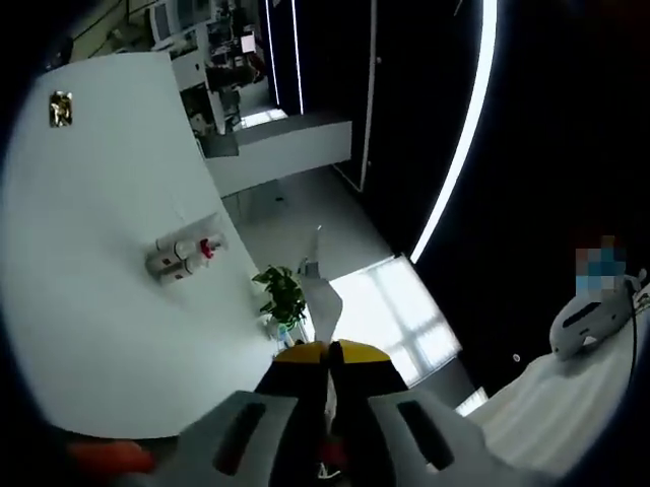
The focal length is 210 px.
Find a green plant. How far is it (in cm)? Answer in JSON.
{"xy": [285, 306], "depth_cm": 117.6}
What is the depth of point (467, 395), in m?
1.830
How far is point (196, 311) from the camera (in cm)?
45.3
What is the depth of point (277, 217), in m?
3.399
